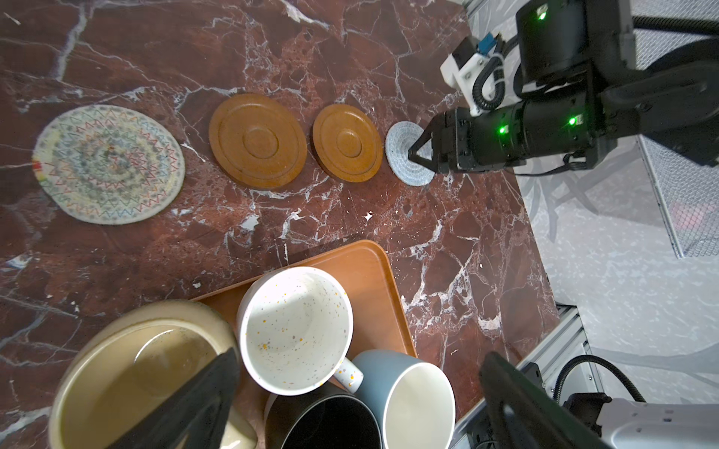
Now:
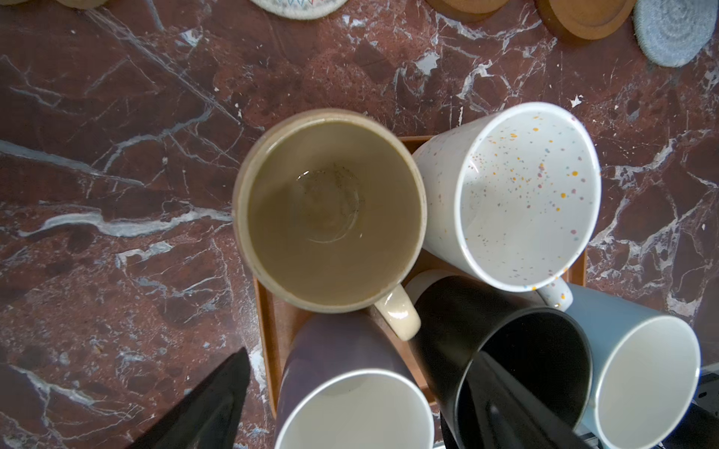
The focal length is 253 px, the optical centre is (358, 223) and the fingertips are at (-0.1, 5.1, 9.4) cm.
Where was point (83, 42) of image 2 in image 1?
out of view
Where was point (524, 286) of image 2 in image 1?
[314, 385]
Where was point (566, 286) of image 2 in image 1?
[353, 367]
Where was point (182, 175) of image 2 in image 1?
[10, 386]
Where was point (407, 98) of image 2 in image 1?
[239, 250]
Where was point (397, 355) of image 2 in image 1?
out of view
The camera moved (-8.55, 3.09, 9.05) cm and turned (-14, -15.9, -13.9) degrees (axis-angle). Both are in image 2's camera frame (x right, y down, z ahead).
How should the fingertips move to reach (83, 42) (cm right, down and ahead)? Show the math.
Same point in image 1: out of view, so can't triangulate
Estimated depth ≈ 15.8 cm
Right of the camera ≈ -17.2 cm
Down from the camera ≈ -10.6 cm
From the fingertips = (right, down, depth) − fingertips = (-17.2, -10.6, 15.8) − (-0.1, 5.1, 9.4) = (-17.1, -15.7, 6.4) cm
If I closed now, would that point be between the fingertips? no
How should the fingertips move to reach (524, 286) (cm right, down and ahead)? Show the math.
Same point in image 1: (314, 385)
Lens distortion: small
With the camera's turn undone = (314, 385) rotated by (14, 15.9, 13.9) degrees = (359, 301)
Parallax in x = 359 − 524 = -165 px
Pixels from centre = 359 − 358 = 1 px
Depth = (focal length × move right − pixels from centre × move ahead) / parallax = (253 × (-8.55) − 1 × 9.05) / (-165) = (-2163.15 − 9.05) / (-165) = -2172.2 / (-165) = 13.2 cm
Right of the camera ≈ 8.7 cm
Down from the camera ≈ 3.1 cm
From the fingertips = (right, down, depth) − fingertips = (8.7, 3.1, 13.2) − (-0.1, 5.1, 9.4) = (8.8, -2.0, 3.8) cm
If I closed now, would that point be between the fingertips? no
